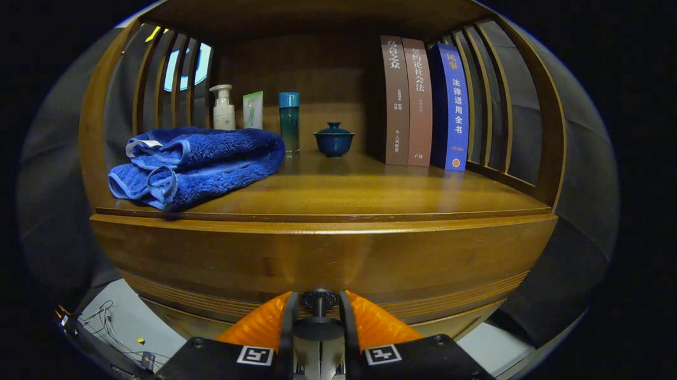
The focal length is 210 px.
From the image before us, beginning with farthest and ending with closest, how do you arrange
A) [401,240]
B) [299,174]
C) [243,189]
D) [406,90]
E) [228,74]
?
[228,74]
[406,90]
[299,174]
[243,189]
[401,240]

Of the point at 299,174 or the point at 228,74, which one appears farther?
the point at 228,74

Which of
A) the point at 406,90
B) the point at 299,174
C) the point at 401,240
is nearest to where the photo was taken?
the point at 401,240

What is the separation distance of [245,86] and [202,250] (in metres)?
0.454

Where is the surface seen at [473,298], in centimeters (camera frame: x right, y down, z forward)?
(13.0, 10.9, 13.7)

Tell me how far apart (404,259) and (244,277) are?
0.107 m

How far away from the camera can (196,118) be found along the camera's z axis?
13.58 inches

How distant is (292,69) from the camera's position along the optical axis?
392mm

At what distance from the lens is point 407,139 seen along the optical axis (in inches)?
11.72

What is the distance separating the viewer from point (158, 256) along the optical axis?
0.111 meters

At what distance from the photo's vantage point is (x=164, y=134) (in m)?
0.198

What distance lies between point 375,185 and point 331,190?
0.149 feet

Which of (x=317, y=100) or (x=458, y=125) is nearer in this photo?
(x=458, y=125)

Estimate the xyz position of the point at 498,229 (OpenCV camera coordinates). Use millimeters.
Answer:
(123, 30, 121)

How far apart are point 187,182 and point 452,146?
0.339 meters

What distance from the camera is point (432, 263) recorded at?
123 mm

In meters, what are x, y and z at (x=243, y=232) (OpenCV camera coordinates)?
(-0.055, 0.028, 0.111)

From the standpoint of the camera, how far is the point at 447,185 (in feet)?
0.685

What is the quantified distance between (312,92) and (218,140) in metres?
0.316

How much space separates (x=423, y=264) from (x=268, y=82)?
0.489 metres

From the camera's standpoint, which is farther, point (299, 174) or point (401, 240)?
point (299, 174)

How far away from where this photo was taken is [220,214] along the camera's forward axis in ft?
0.413

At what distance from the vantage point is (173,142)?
150 millimetres
